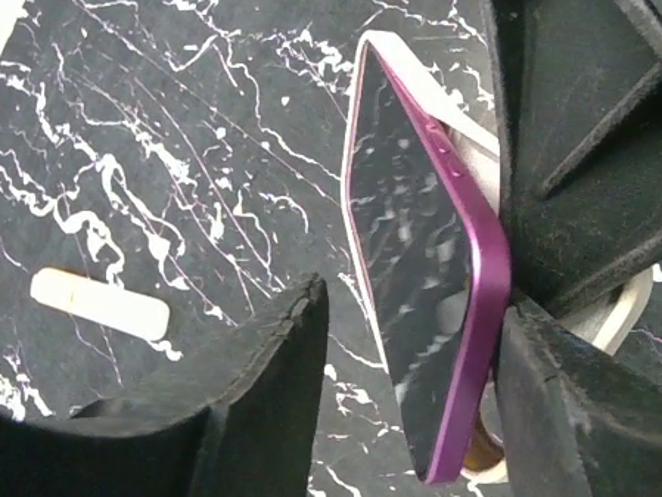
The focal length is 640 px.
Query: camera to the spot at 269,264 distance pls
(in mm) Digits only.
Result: 348
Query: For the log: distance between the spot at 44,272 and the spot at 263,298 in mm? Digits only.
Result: 174
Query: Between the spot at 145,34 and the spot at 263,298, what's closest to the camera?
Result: spot at 263,298
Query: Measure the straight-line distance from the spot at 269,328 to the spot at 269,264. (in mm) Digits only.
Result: 238
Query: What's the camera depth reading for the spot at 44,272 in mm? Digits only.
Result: 439
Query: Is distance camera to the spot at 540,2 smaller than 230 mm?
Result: yes
